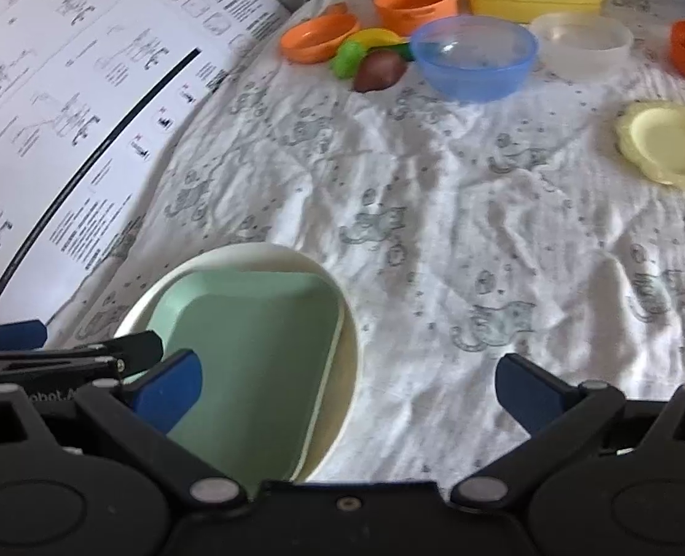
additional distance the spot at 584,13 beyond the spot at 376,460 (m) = 0.104
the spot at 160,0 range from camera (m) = 0.507
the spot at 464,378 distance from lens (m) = 0.233
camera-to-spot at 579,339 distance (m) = 0.223
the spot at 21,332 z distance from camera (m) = 0.212
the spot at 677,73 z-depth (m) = 0.299
